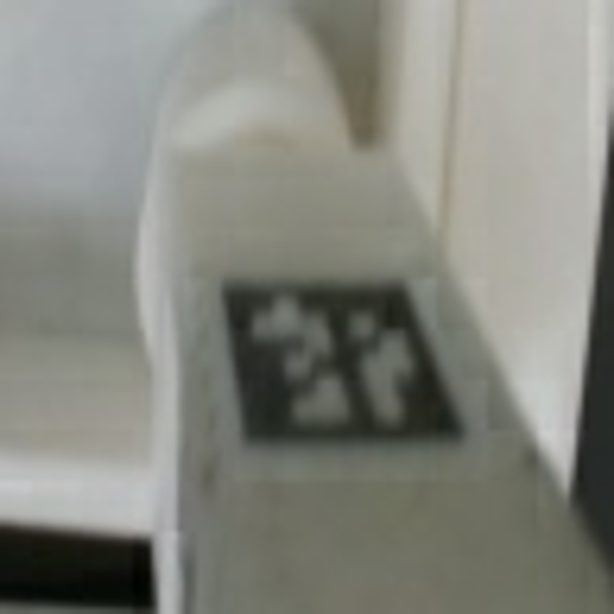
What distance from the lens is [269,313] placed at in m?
0.10

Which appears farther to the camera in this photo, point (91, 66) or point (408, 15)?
point (91, 66)

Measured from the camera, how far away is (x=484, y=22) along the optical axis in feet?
0.45

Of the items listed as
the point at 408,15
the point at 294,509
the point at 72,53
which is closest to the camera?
the point at 294,509

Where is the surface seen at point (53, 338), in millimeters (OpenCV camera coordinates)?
(-43, 3, 169)

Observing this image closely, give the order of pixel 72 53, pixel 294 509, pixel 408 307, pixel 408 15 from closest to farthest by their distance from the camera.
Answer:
pixel 294 509, pixel 408 307, pixel 408 15, pixel 72 53

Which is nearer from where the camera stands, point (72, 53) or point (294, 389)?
point (294, 389)

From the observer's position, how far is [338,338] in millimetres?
93

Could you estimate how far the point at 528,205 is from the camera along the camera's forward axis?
0.465 feet

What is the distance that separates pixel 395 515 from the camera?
76mm

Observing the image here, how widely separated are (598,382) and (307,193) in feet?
0.27

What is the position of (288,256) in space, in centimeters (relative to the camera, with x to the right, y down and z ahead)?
(-0.2, -0.3, 10.3)

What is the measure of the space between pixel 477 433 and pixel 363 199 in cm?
3.3

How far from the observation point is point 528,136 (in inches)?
5.49

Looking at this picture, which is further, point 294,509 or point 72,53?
point 72,53

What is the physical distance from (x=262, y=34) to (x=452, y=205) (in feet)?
0.11

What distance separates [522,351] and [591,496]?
0.04 metres

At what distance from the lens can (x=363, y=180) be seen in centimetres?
11.8

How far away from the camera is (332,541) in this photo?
0.07 metres

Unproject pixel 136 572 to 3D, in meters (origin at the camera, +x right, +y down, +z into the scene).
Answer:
(-0.030, 0.027, 0.177)

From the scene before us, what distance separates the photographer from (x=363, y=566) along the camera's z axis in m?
0.07
